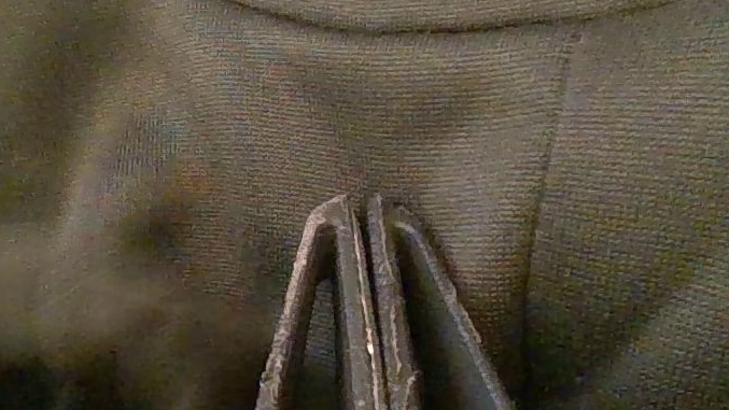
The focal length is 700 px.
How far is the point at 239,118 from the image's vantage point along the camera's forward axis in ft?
0.489

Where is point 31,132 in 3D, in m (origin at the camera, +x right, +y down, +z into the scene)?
(-0.083, -0.018, 0.164)

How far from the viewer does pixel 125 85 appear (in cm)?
16.3

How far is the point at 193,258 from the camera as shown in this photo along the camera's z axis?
0.496 ft

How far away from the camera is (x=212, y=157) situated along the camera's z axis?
152 millimetres

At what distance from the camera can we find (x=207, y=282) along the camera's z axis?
14.7 cm

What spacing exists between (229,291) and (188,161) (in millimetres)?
31

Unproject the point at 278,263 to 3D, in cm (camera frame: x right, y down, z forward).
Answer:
(-1.9, 1.2, 14.5)

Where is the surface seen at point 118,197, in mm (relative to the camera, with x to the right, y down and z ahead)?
(-57, -2, 154)

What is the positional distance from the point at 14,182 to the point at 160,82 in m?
0.045

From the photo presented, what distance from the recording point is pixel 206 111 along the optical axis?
15.3 centimetres

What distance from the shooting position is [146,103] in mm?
160

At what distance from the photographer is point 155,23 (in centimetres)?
15.8

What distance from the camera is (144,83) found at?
0.526ft
